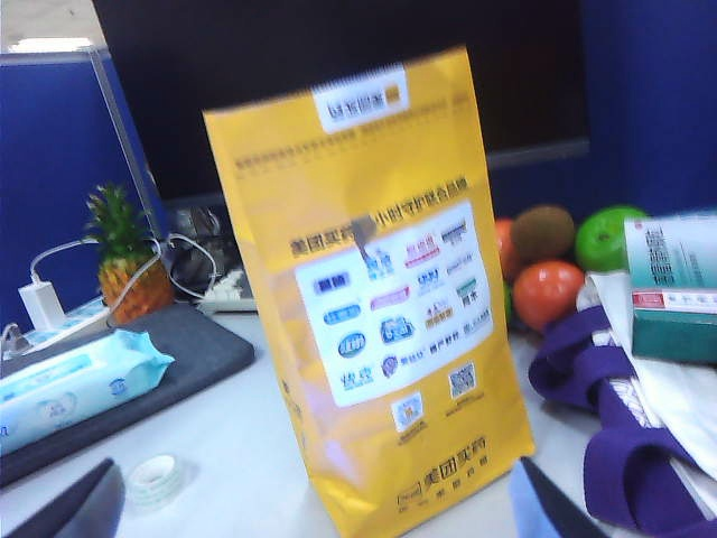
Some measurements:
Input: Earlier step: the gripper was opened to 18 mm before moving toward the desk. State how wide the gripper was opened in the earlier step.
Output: The gripper was opened to 18 mm.
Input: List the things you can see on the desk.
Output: I can see a yellow paper bag, a roll of clear tape, a pack of wipes on a dark mat, a pineapple, several round fruits, a green and white box, white cables and a purple and white cloth item.
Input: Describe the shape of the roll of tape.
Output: A short round ring
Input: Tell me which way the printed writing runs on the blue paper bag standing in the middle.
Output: The paper bag standing in the middle is yellow, not blue, and its main writing runs across it at a slight tilt.
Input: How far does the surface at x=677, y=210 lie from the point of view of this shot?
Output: Roughly 63.2 cm from the viewpoint.
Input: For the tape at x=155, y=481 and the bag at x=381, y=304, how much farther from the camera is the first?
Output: The gap is 16.0 cm.
